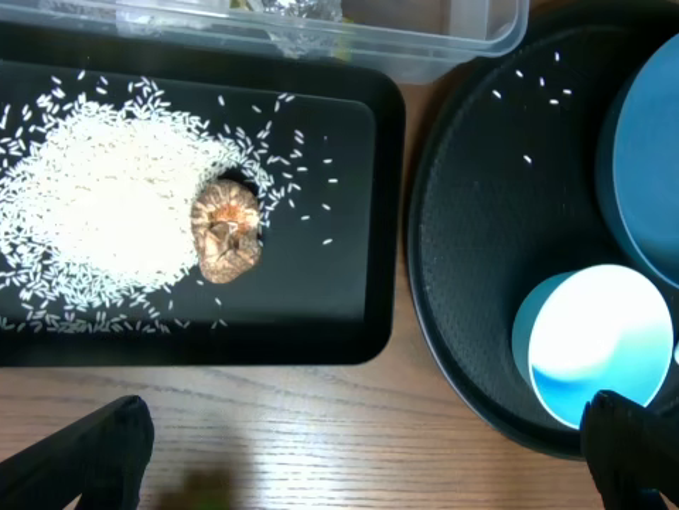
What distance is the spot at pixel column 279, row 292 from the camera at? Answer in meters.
about 0.323 meters
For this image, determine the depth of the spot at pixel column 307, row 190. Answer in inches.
about 12.6 inches
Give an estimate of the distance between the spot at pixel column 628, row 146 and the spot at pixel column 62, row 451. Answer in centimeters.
about 40.8 centimeters
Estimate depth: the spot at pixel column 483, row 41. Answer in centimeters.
about 23.1 centimeters
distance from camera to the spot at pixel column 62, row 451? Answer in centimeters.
about 7.1 centimeters
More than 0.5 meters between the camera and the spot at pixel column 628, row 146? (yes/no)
no
